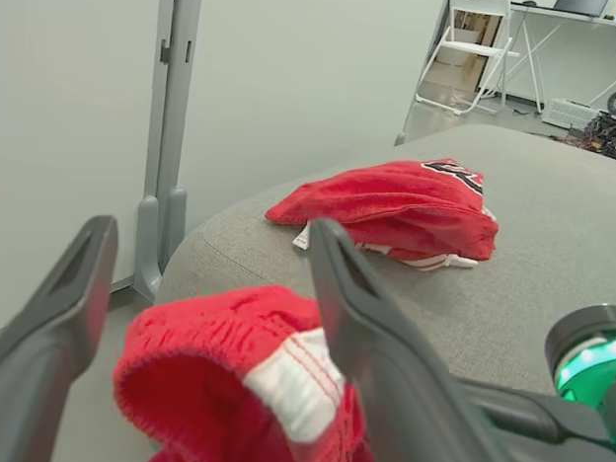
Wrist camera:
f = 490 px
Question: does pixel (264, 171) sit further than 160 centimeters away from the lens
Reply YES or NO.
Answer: NO

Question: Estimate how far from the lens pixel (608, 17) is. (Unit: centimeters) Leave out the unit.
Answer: 333.1

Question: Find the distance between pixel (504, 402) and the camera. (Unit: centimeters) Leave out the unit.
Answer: 15.7

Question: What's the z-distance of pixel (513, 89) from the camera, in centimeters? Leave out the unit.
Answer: 384.2

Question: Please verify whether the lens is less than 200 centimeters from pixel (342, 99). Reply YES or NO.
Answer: YES

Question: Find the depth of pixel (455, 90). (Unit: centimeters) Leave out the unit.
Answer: 389.4

